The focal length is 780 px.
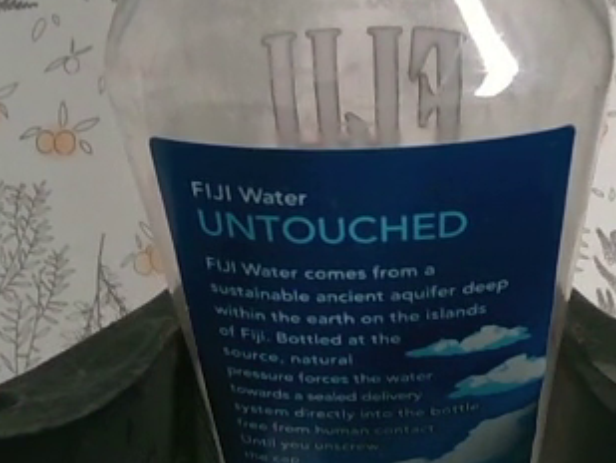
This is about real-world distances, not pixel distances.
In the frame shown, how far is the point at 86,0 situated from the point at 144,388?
0.884 feet

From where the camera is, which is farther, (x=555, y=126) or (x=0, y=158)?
(x=0, y=158)

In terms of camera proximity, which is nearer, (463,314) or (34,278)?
(463,314)

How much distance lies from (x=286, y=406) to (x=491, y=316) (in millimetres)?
26

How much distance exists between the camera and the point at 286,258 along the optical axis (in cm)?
7.8

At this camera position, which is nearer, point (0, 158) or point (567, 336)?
point (567, 336)

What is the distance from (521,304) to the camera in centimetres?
8.3

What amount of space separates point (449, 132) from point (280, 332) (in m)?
0.03

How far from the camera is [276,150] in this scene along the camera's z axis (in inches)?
2.81

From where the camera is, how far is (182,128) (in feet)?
0.24

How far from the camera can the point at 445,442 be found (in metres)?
0.10

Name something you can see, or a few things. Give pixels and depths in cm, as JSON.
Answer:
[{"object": "bottle", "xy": [363, 62], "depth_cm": 6.9}]

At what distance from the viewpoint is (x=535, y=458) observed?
0.10 meters

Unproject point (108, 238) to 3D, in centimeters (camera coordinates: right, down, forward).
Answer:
(-7.8, 0.2, 31.7)

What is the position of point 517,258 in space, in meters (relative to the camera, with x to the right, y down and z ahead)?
(0.021, 0.003, 0.078)

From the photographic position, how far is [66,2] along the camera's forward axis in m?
0.32

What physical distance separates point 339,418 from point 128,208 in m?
0.24

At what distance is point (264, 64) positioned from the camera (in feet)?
0.23
